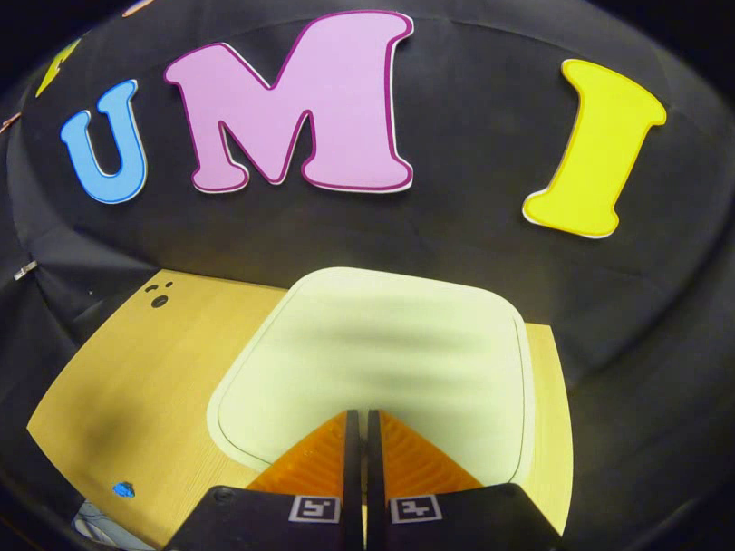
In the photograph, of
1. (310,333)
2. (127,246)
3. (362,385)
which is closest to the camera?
(362,385)

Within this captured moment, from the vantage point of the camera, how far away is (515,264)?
438mm

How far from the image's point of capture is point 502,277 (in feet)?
1.545

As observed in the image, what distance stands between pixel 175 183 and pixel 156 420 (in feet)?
1.626

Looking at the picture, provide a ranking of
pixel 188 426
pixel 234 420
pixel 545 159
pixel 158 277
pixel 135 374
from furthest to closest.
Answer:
pixel 158 277 → pixel 135 374 → pixel 188 426 → pixel 545 159 → pixel 234 420

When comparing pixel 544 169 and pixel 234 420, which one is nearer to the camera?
pixel 234 420

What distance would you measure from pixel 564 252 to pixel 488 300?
0.845 ft

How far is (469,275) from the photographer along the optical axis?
48.4 cm

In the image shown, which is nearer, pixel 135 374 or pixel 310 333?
pixel 310 333

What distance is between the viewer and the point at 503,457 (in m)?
0.126

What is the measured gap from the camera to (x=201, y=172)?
1.315ft

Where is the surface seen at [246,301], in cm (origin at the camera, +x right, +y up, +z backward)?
(-29.3, -6.7, -66.7)

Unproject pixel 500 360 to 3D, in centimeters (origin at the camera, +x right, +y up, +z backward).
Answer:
(9.9, -6.9, -19.2)

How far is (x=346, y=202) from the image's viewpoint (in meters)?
0.416

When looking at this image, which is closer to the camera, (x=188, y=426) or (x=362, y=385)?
(x=362, y=385)

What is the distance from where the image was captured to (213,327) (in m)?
0.586

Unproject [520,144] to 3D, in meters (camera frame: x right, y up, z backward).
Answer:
(0.185, 0.186, -0.287)

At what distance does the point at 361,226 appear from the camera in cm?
44.9

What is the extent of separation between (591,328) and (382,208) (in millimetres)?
540

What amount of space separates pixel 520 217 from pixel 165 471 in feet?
2.345

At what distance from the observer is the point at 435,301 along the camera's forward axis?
9.83 inches

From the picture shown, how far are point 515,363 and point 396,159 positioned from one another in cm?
29.7

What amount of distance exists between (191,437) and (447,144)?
62.5 centimetres
